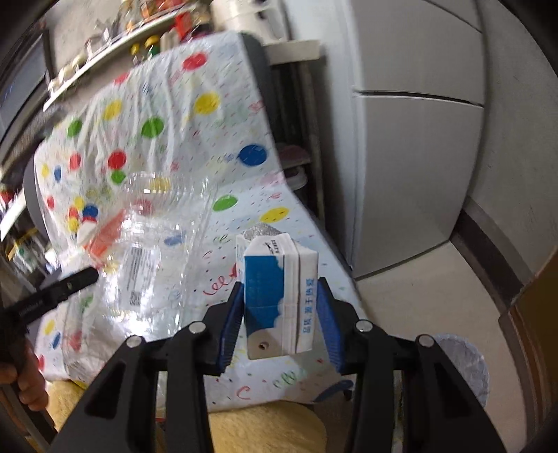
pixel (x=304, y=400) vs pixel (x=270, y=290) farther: pixel (x=304, y=400)
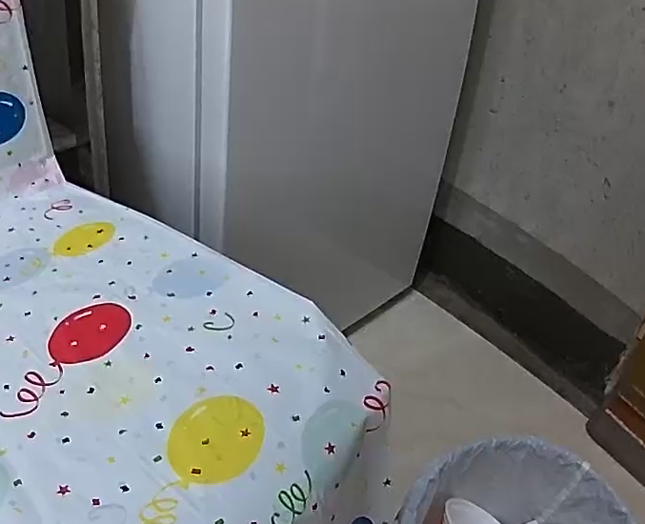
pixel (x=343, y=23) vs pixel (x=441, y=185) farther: pixel (x=441, y=185)
